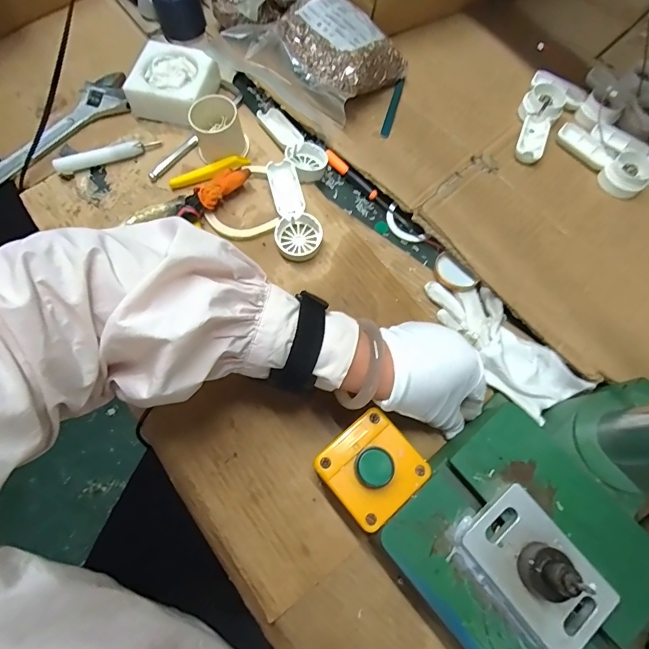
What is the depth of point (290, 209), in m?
0.417
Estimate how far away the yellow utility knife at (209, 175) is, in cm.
44.9
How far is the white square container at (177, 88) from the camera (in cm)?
46.9
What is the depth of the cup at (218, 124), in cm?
43.8
